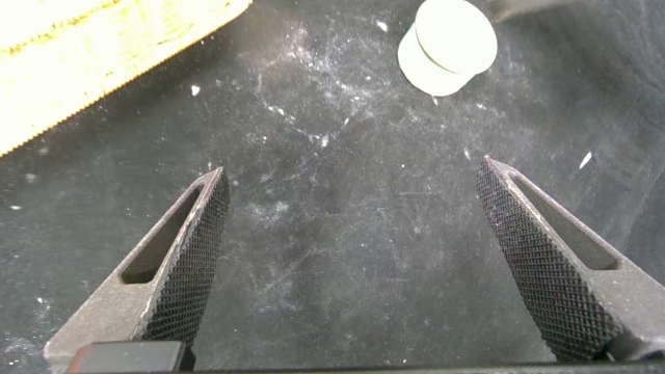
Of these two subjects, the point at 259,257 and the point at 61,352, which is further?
the point at 259,257

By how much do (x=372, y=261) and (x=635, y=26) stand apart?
0.39m

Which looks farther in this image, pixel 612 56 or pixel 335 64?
pixel 612 56

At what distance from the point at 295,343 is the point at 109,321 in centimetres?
14.5

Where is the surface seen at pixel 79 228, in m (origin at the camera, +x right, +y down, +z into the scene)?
(-0.135, 0.023, 0.183)

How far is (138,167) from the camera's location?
198 mm

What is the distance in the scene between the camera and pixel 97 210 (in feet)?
0.61

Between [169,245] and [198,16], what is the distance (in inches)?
7.11

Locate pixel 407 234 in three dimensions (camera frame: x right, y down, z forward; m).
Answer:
(0.056, 0.033, 0.229)

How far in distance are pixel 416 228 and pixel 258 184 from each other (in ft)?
0.36

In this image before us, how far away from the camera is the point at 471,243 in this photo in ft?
0.79

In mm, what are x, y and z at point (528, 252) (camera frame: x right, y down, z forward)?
(55, 18, 90)

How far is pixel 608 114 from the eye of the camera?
1.014 ft

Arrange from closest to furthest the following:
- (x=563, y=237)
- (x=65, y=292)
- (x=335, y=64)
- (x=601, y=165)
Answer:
(x=563, y=237) → (x=65, y=292) → (x=335, y=64) → (x=601, y=165)

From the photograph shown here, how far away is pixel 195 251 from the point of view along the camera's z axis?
0.09 m

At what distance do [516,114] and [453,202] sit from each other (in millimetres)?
105

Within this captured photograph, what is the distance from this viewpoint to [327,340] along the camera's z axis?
0.652ft

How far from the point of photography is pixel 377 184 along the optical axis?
23.4 cm

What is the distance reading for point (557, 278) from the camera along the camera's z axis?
3.13 inches

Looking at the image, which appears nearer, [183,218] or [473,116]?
[183,218]

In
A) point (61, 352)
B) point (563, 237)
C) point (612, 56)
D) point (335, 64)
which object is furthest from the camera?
point (612, 56)

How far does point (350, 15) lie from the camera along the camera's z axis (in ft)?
0.87

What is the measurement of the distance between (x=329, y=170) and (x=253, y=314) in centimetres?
10.1
